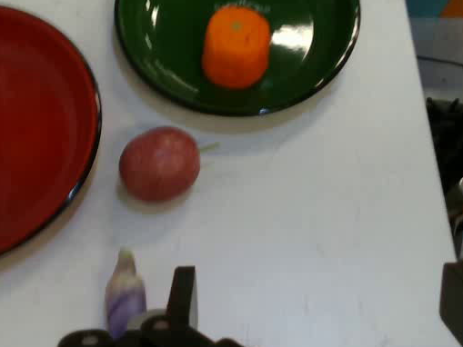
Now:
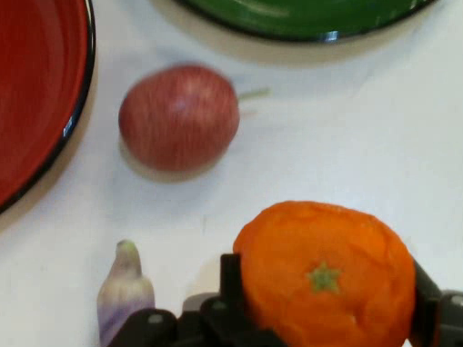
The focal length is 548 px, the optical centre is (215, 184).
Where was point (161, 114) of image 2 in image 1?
[148, 160]
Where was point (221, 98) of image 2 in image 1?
[188, 148]
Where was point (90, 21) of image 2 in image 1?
[98, 108]
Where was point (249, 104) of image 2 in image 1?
[206, 158]
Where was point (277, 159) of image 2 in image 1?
[228, 194]
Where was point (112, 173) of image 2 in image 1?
[111, 209]
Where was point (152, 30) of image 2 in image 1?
[137, 112]
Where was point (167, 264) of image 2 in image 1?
[154, 270]
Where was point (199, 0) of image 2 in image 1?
[169, 91]
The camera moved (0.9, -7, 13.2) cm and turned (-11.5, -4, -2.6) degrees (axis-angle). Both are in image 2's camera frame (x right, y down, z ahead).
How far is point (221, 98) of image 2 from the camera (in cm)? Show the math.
In image 1: (188, 148)
Lens distortion: small
Without the rotation = (188, 148) rotated by (11.5, 4, 2.6) degrees = (230, 34)
Shift in y = 34 - 98 = -64 px
Pixels from centre = 34 - 184 = -150 px
Depth = (focal length * move down - pixels from centre * move ahead) / shift = (548 * (-7) - (-150) * 13.2) / (-64) = (-3836 - (-1980)) / (-64) = -1856 / (-64) = 29.0 cm
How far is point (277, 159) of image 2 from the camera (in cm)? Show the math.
In image 1: (228, 194)
Lens distortion: small
Without the rotation = (228, 194) rotated by (11.5, 4, 2.6) degrees = (269, 84)
Shift in y = 84 - 159 = -75 px
Pixels from centre = 84 - 184 = -100 px
Depth = (focal length * move down - pixels from centre * move ahead) / shift = (548 * (-7) - (-100) * 13.2) / (-75) = (-3836 - (-1320)) / (-75) = -2516 / (-75) = 33.5 cm
